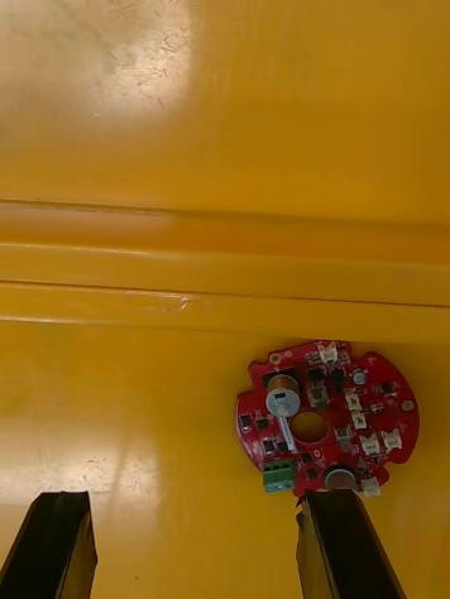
[request] Could you work out the distance between the spot at pixel <435, 71> and the spot at pixel <3, 114> in m?
[reply] approximately 0.195 metres
[request] At what distance from the camera does the spare board near <325, 420> appear in m?
[reply] approximately 0.262 metres
[request] Guess how far the spot at pixel <3, 114> is from the lens. (in m)
[reply] approximately 0.217 metres
[request] Estimate how far from the lens the spot at pixel <221, 73> is. (in m)
[reply] approximately 0.215 metres
[request] Is the spot at pixel <367, 281> farther from the camera than the spot at pixel <435, 71>, or is it the other way around?
[reply] the spot at pixel <435, 71>
[request] Distance of the spot at pixel <63, 46> from camera < 0.1 metres? Write 1 for yes and 0 for no.
[reply] 0
